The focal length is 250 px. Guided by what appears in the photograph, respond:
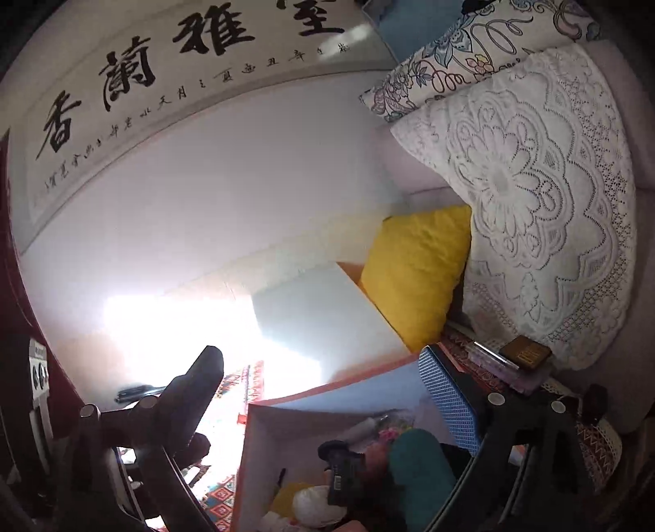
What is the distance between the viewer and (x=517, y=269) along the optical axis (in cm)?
36.4

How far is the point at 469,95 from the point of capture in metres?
0.311

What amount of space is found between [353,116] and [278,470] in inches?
38.74

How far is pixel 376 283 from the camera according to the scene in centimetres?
65.4

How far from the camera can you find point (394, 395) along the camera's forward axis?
0.370 metres

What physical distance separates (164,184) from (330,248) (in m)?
0.590

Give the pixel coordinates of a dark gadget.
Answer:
[341, 471]

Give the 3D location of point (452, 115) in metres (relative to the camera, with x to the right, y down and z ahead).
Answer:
(0.254, -0.312, 0.363)

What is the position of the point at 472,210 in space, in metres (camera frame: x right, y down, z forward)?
(0.330, -0.146, 0.468)

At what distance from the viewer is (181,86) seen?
0.588 metres

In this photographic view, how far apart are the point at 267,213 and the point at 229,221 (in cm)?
12.1

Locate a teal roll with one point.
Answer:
(417,471)

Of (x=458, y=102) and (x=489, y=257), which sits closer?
(x=458, y=102)

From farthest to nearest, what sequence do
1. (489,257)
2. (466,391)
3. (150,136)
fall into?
(150,136) → (489,257) → (466,391)

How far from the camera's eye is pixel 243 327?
2.649 feet

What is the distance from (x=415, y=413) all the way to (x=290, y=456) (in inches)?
9.23

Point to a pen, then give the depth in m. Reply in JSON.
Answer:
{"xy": [493, 354], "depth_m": 0.383}

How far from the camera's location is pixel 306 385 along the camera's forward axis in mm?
495

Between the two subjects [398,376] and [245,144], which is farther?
[245,144]

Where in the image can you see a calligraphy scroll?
[171,68]

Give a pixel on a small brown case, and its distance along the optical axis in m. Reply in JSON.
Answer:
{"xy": [526, 354], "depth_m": 0.332}

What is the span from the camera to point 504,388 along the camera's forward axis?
1.086 ft
